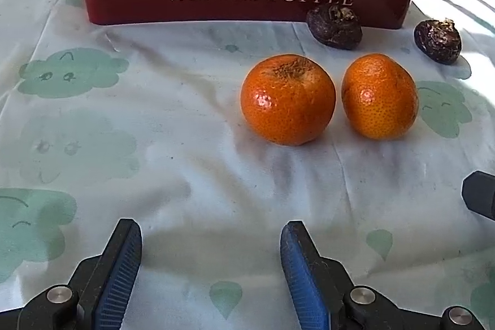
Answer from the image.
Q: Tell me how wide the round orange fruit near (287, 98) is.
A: approximately 4.0 centimeters
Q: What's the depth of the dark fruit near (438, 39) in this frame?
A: approximately 19.2 centimeters
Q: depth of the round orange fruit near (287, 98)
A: approximately 13.5 centimeters
